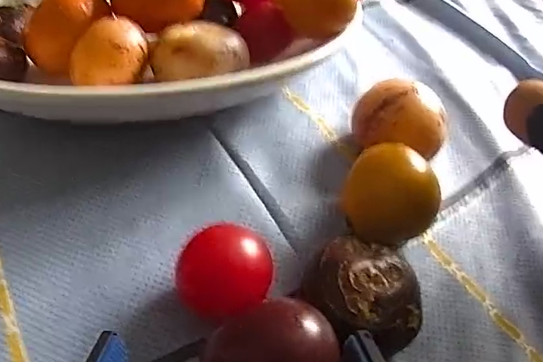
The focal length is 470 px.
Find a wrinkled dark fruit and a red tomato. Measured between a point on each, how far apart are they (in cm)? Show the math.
Wrinkled dark fruit: at (360, 284), depth ≈ 13.7 cm
Red tomato: at (223, 270), depth ≈ 13.5 cm
Difference across the image ≈ 4.2 cm
Depth difference = 13.7 − 13.5 = 0.2 cm
Distance = √(difference across the image² + depth difference²) = √(4.2² + 0.2²) = 4.2 cm
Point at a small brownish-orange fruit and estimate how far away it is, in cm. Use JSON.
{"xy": [526, 100], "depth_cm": 13.7}
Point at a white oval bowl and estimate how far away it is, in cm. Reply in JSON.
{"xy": [29, 100], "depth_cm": 16.2}
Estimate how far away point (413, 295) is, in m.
0.14
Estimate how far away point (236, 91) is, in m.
0.18
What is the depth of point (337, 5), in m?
0.19
